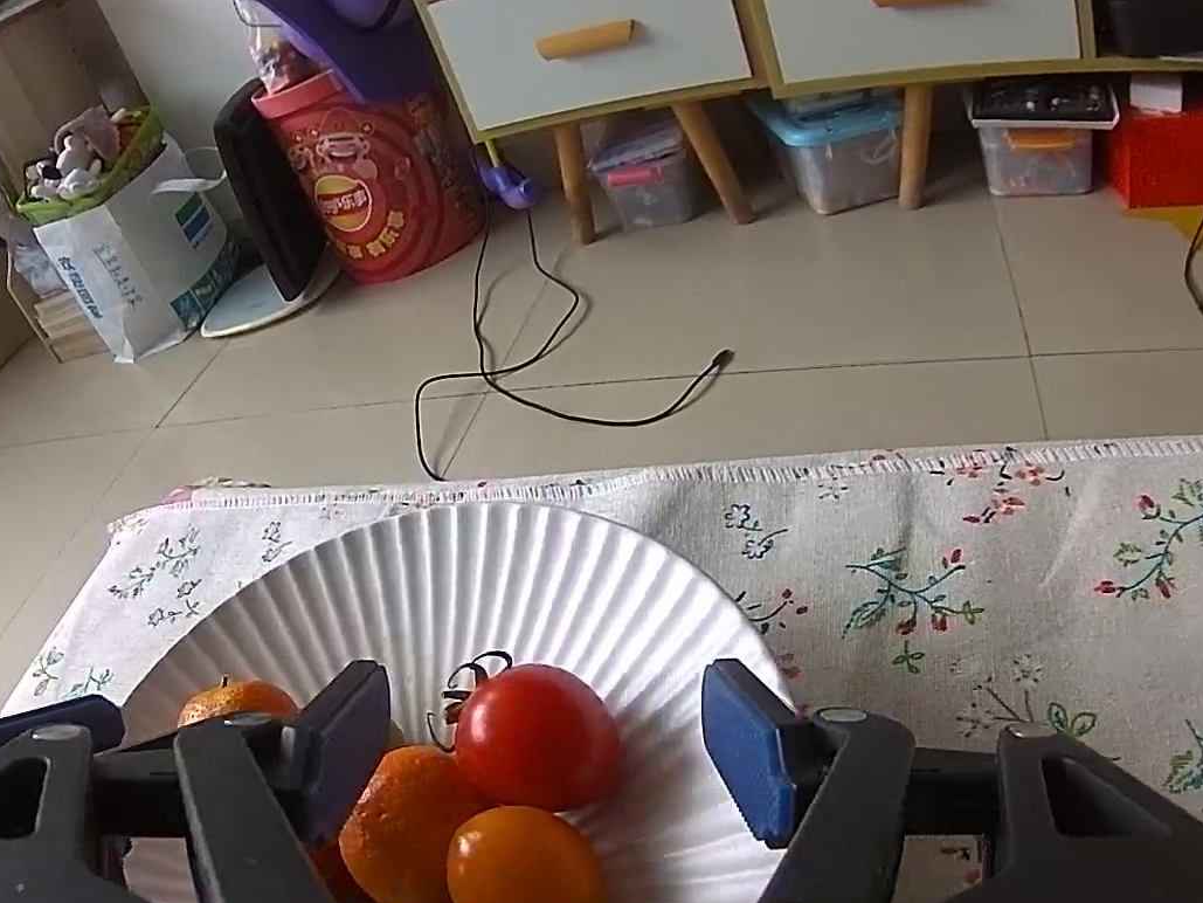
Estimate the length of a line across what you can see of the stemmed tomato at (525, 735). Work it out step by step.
Actual span ≈ 3.8 cm
Edges: (453, 726), (622, 748)
Span in pixels = √((622 − 453)² + (748 − 726)²) = 170 px
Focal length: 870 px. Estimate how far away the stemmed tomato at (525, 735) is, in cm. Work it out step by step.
Distance from the camera = focal length × actual span ÷ span in pixels = 870 × 3.8 ÷ 170 = 19.4 cm
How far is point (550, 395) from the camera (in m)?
0.94
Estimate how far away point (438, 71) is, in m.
1.12
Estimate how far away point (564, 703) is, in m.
0.19
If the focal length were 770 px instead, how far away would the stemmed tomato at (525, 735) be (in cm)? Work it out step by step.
Distance from the camera = focal length × actual span ÷ span in pixels = 770 × 3.8 ÷ 170 = 17.2 cm
